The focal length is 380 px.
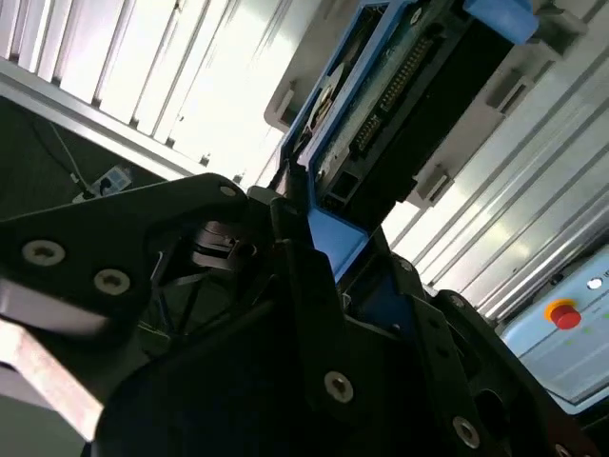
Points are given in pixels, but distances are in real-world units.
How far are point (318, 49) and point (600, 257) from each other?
1.273ft

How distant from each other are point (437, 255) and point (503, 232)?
0.267 ft

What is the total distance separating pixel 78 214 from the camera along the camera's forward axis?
0.076 meters

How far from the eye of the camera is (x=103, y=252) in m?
0.070

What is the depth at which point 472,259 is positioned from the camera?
1.536 ft

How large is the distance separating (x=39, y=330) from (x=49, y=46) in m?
0.398

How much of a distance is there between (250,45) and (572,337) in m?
0.528

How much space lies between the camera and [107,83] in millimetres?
369

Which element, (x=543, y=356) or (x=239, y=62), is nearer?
(x=239, y=62)

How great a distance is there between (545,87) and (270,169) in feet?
0.947

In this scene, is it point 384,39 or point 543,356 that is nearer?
point 384,39

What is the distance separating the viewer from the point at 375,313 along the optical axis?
0.116m

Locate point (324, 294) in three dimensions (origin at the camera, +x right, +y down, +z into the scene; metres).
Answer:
(0.005, 0.015, 0.083)

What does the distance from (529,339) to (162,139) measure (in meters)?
0.505

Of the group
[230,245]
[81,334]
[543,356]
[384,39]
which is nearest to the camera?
[81,334]

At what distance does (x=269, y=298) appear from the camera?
8.9 cm

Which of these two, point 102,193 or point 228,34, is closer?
point 228,34

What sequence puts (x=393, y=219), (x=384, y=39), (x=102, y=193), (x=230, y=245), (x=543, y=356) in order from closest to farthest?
(x=230, y=245) < (x=384, y=39) < (x=393, y=219) < (x=543, y=356) < (x=102, y=193)

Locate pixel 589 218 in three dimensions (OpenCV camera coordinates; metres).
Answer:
(0.338, -0.010, 0.440)

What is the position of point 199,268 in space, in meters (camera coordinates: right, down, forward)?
(-0.029, 0.011, 0.105)

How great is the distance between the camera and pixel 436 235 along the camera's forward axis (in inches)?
17.83

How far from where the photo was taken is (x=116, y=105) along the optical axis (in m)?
0.379

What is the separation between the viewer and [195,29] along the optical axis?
34.6 centimetres
